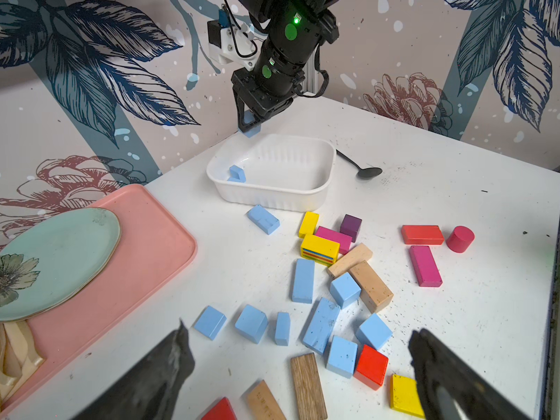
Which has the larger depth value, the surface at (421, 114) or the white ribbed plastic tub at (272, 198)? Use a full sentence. Of the surface at (421, 114) and the white ribbed plastic tub at (272, 198), the one sitting further away is the surface at (421, 114).
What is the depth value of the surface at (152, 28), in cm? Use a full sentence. From where the picture was taken, the surface at (152, 28) is about 47.7 cm away.
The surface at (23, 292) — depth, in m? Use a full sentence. The surface at (23, 292) appears at a camera distance of 0.390 m.
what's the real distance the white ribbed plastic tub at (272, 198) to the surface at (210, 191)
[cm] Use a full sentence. The distance of the white ribbed plastic tub at (272, 198) from the surface at (210, 191) is about 15.8 cm.
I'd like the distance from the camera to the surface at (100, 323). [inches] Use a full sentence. The depth of the surface at (100, 323) is 14.0 in.
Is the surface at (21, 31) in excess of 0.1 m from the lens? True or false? true
